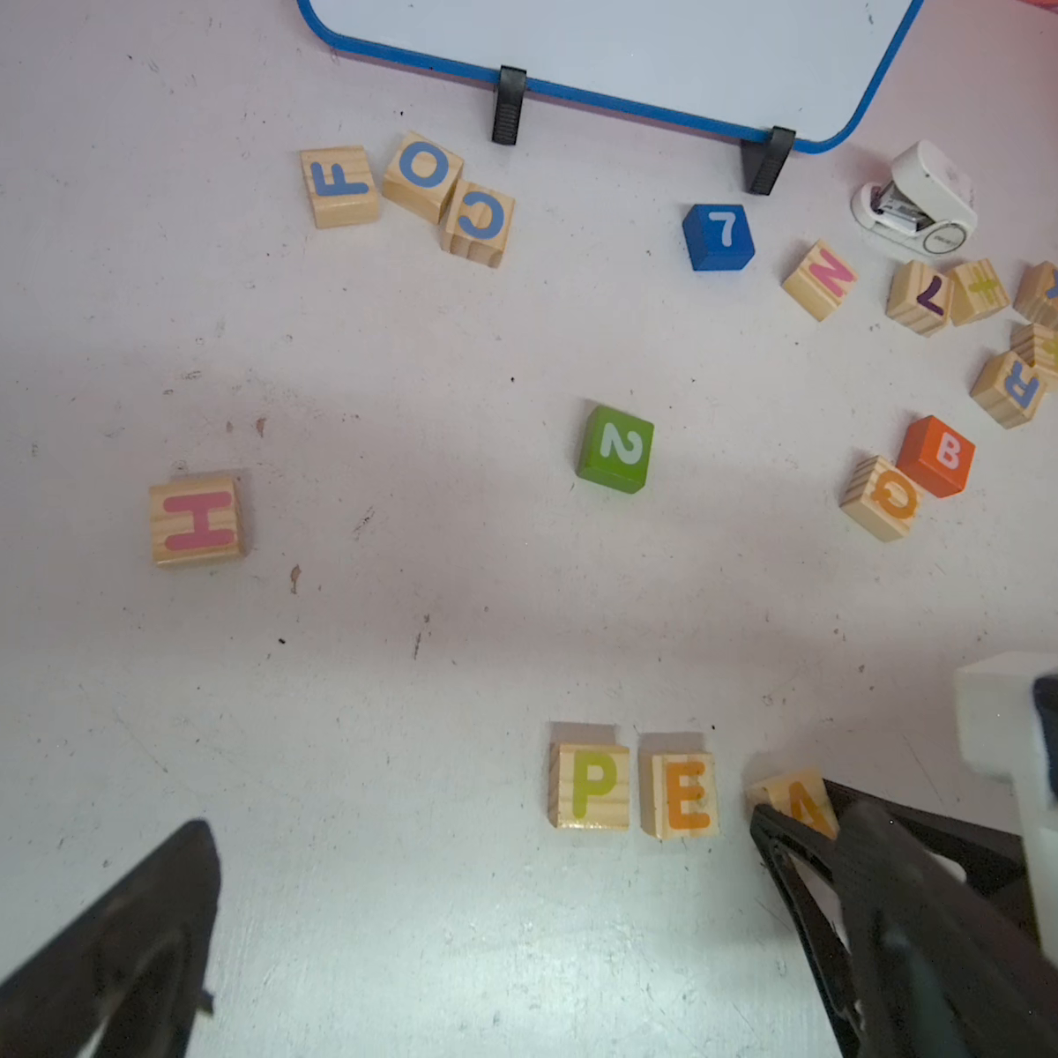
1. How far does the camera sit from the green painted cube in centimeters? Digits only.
27.3
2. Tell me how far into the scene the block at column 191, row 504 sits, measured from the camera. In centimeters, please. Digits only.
22.7
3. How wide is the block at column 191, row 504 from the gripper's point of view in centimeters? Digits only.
3.2
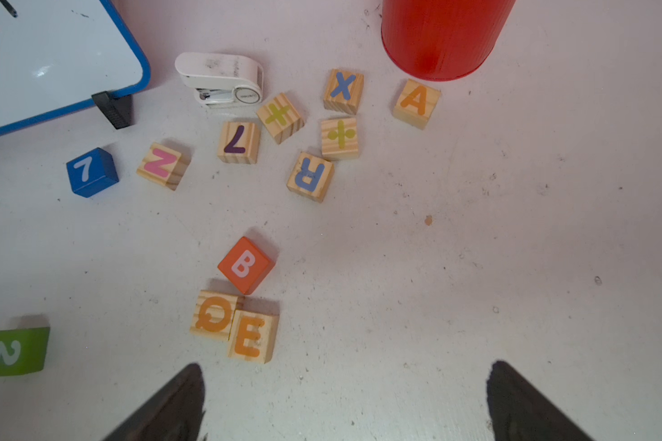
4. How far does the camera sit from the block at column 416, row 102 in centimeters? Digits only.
25.8
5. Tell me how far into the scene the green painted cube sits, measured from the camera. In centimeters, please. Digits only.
22.6
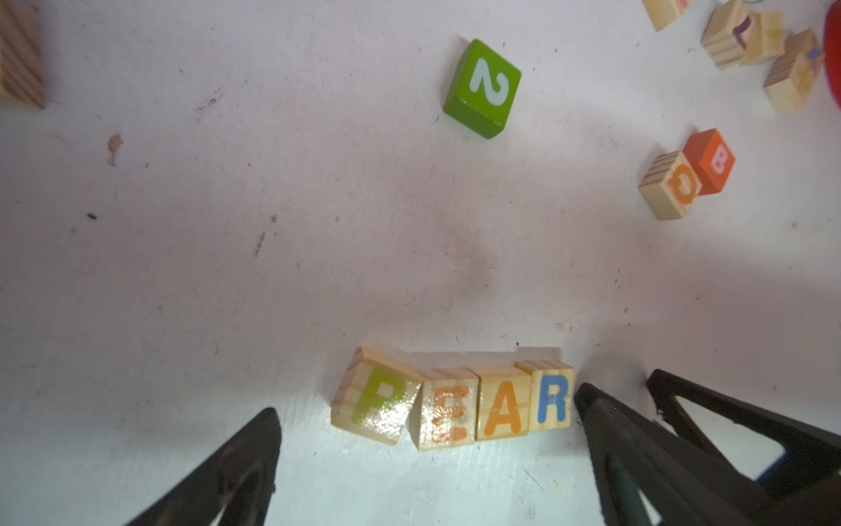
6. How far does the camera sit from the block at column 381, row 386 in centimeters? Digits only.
12.6
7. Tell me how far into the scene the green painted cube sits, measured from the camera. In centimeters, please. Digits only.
13.8
